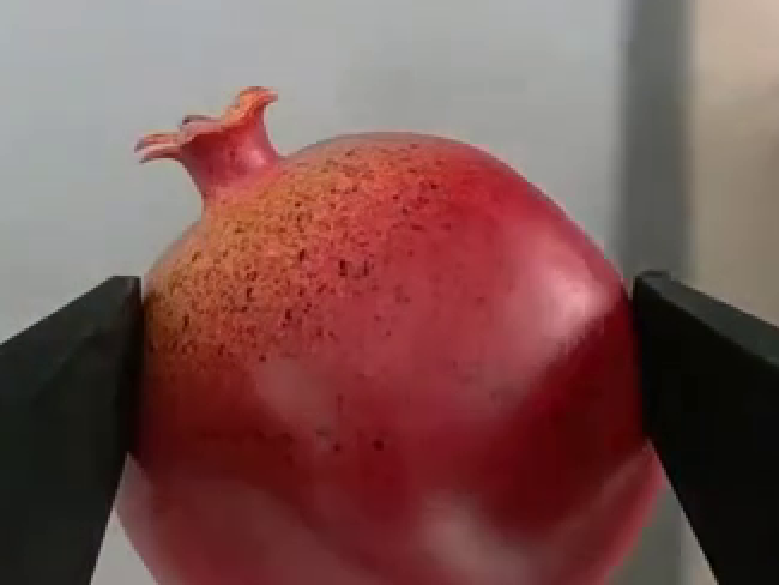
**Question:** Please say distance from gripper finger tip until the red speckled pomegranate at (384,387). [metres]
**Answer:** Measured at the fingertips, my distance to the red speckled pomegranate at (384,387) is 0.027 metres.

